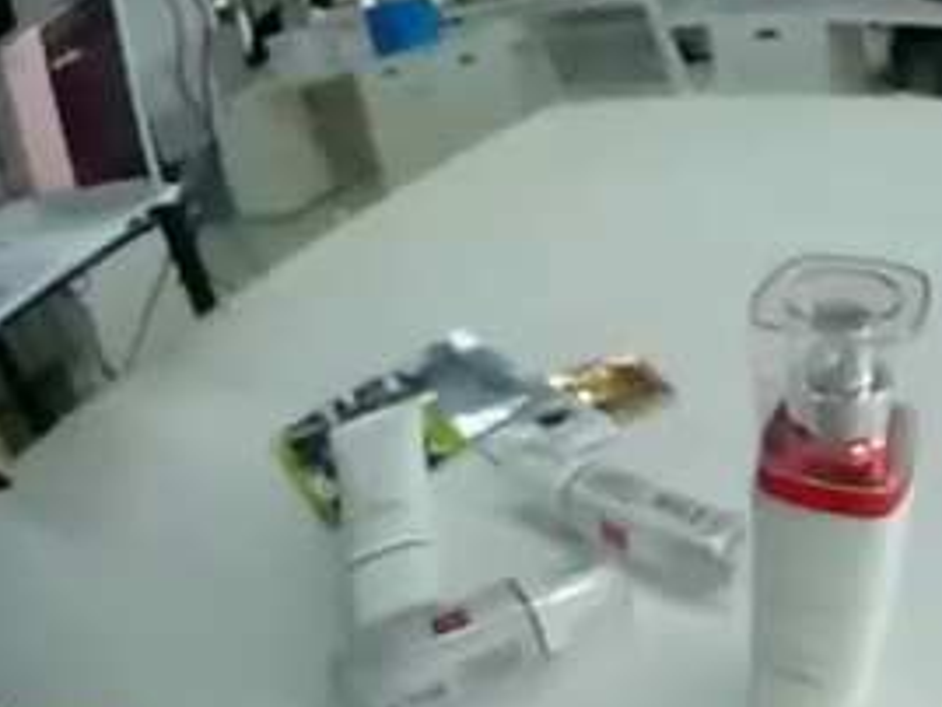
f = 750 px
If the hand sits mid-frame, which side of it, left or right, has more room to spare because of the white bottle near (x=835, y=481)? left
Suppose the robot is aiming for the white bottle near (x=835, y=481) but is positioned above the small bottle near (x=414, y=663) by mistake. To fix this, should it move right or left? right
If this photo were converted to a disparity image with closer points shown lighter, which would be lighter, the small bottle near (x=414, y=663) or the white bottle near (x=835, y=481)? the white bottle
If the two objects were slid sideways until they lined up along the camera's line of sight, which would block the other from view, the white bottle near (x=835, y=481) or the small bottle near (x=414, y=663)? the white bottle
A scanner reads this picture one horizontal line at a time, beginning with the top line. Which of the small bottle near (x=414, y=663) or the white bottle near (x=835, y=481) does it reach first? the white bottle
